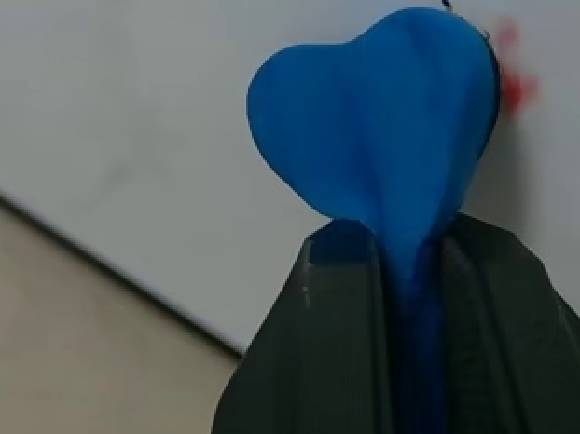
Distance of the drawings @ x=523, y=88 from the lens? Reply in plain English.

It's about 10.3 centimetres away.

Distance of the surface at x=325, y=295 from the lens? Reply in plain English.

It's about 7.5 centimetres away.

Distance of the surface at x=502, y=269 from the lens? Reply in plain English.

It's about 7.7 centimetres away.

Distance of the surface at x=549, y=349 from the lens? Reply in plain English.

It's about 6.8 centimetres away.

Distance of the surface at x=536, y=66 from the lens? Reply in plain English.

It's about 10.1 centimetres away.

